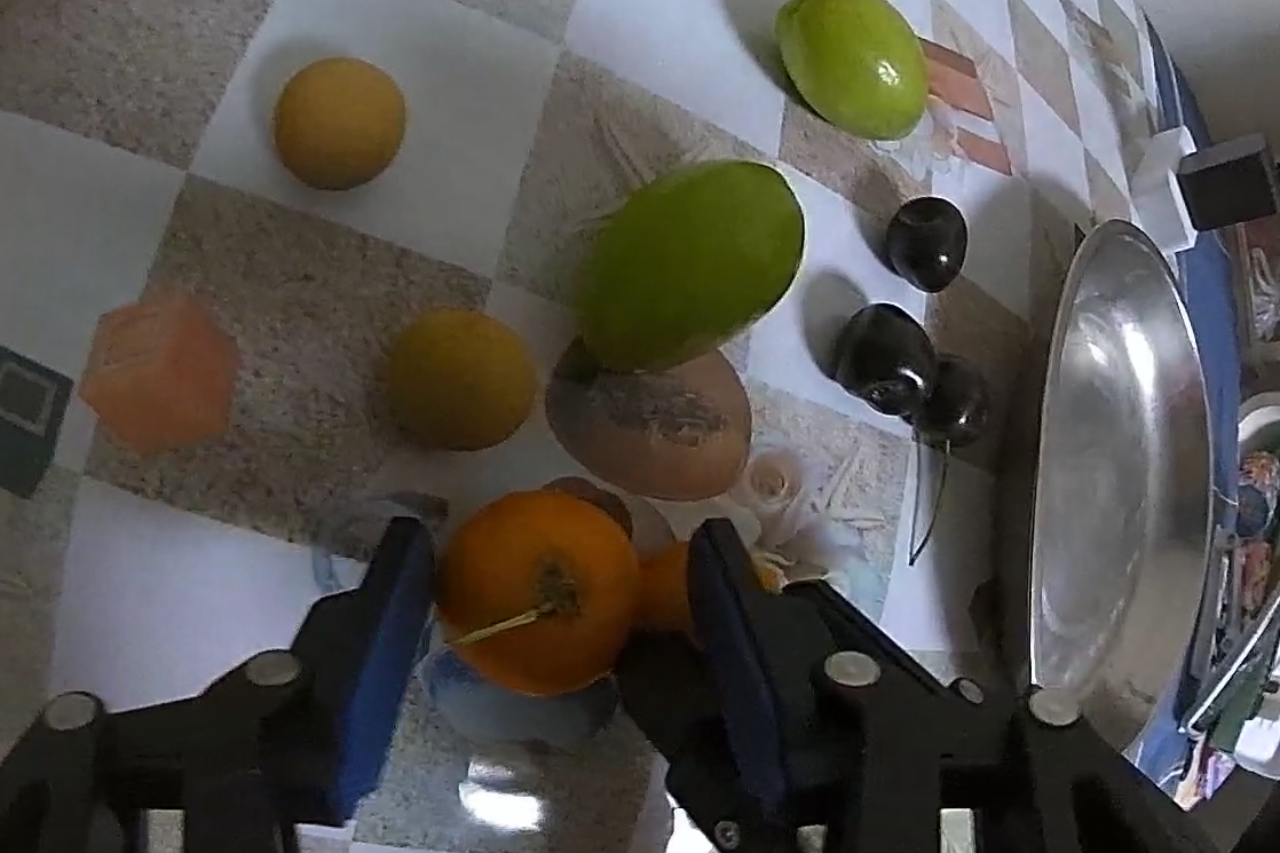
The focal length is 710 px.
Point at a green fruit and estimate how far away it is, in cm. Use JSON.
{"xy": [702, 250], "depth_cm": 12.6}
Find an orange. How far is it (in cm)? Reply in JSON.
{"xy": [537, 549], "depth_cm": 11.2}
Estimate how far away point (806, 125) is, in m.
0.185
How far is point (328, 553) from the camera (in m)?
0.123
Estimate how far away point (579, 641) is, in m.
0.109
